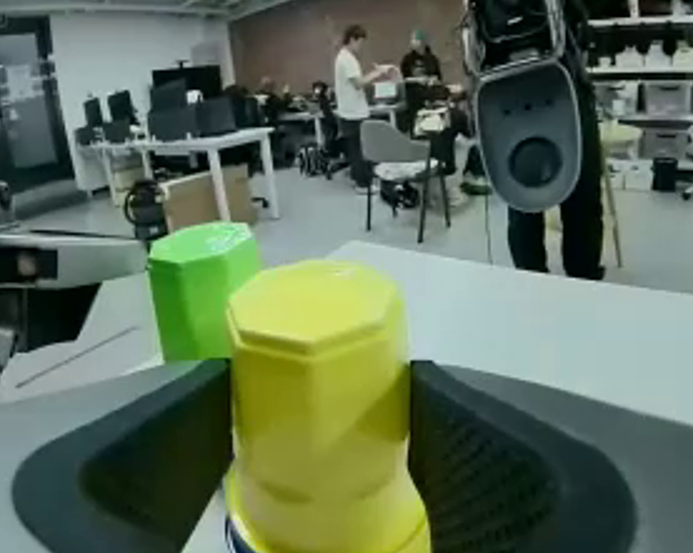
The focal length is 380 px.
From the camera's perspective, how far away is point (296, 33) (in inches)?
182.39

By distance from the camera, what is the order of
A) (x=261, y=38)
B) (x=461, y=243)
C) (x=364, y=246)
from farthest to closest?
(x=261, y=38) > (x=461, y=243) > (x=364, y=246)

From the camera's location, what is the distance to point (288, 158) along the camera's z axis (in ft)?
16.383

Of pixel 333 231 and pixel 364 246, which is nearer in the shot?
pixel 364 246

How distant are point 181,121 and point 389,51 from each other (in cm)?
298.3

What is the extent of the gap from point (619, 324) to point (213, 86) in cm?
600.8

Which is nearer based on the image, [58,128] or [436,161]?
[436,161]

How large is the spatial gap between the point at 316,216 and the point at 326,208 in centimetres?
19.5

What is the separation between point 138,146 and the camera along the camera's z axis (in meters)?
2.925

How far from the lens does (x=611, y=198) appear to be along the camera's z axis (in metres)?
1.714

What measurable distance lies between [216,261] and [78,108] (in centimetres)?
589.2

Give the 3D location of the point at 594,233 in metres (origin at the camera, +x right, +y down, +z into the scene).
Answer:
(0.916, -0.119, 1.285)

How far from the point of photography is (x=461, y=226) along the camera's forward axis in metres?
2.593

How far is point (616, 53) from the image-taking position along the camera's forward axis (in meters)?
2.589

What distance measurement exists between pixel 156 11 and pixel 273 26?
1878 mm

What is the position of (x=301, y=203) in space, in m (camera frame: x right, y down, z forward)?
(-0.414, -0.659, 3.431)

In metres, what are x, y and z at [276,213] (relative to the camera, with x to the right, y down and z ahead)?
(-0.583, -0.509, 3.093)

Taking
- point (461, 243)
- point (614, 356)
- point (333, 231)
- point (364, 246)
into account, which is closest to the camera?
point (614, 356)

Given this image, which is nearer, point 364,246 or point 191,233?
point 191,233

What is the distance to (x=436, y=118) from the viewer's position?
2.565 m

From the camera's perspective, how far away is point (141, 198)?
2.750m

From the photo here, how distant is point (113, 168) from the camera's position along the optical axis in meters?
3.813

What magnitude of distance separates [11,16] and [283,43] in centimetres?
391.2
